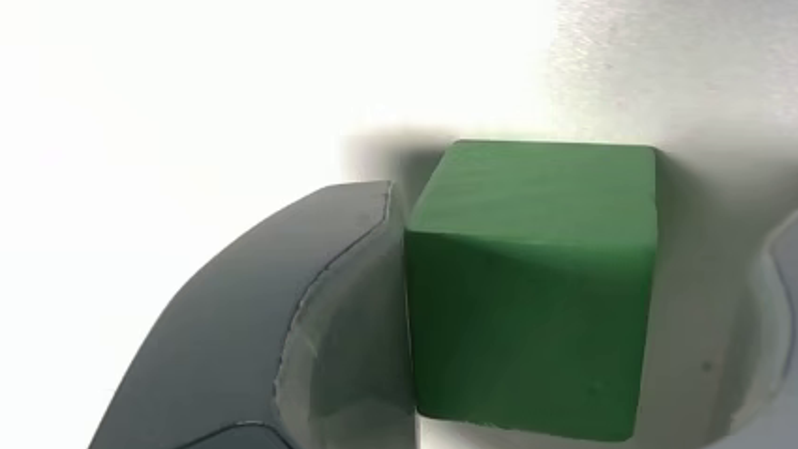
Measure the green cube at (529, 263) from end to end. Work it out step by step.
True span ~ 5.4 cm
Edges: (520, 430), (536, 143)
Span in pixels = sqrt((536 - 520)**2 + (430 - 143)**2) = 287 px
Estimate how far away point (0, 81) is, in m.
0.176
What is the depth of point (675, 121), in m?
0.137
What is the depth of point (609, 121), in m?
0.140
